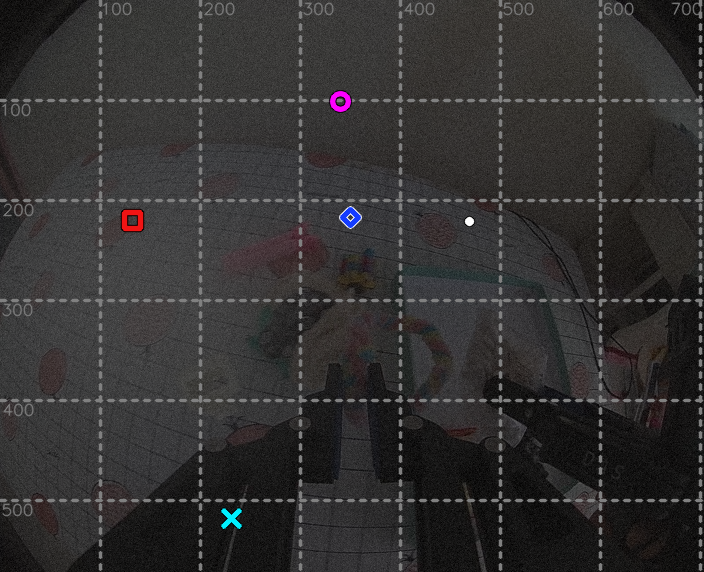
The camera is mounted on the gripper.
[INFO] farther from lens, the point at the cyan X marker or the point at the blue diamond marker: the point at the blue diamond marker
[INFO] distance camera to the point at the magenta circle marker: 356 mm
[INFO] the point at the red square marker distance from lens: 295 mm
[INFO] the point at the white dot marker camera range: 384 mm
